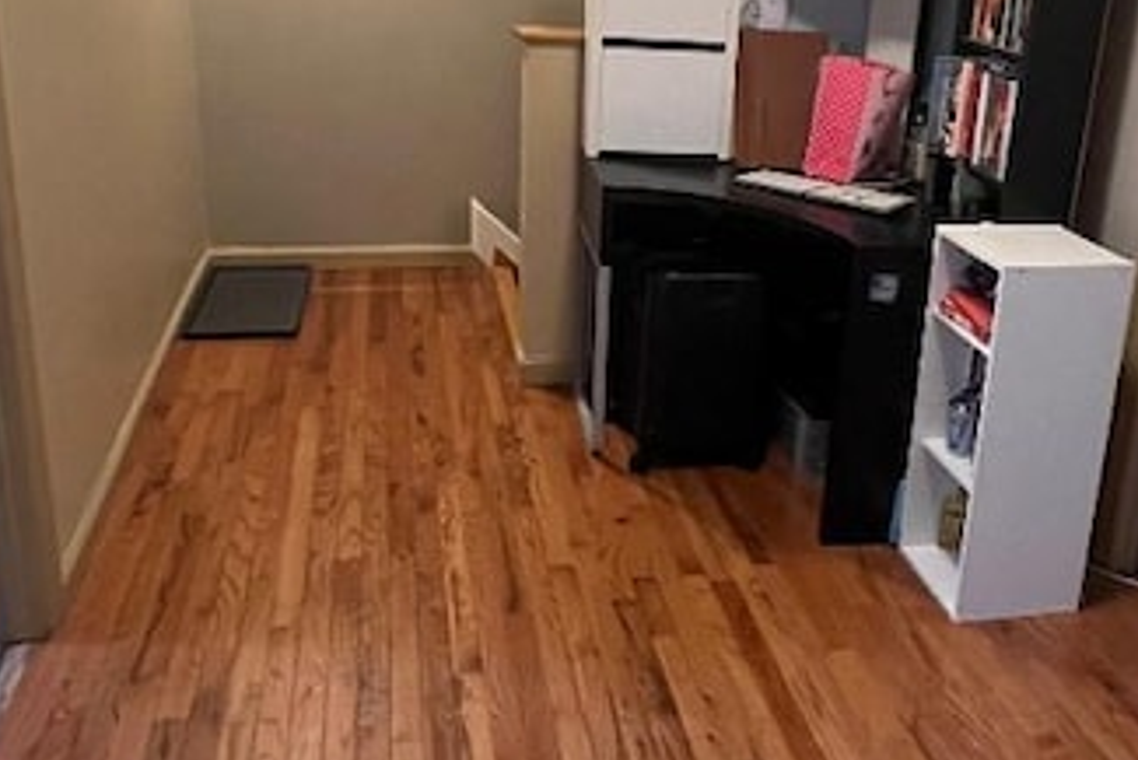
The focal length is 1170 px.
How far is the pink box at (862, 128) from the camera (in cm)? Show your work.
Edges: (867, 57), (845, 186)
True span ~ 32.8 cm
Span in the image = sqrt((867 - 845)**2 + (186 - 57)**2) = 131 px
Distance = focal length * true span / span in the image = 1170 * 32.8 / 131 = 292.9 cm
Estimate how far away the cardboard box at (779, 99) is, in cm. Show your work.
Edges: (781, 28), (769, 170)
True span ~ 38.7 cm
Span in the image = sqrt((781 - 769)**2 + (170 - 28)**2) = 143 px
Distance = focal length * true span / span in the image = 1170 * 38.7 / 143 = 316.6 cm
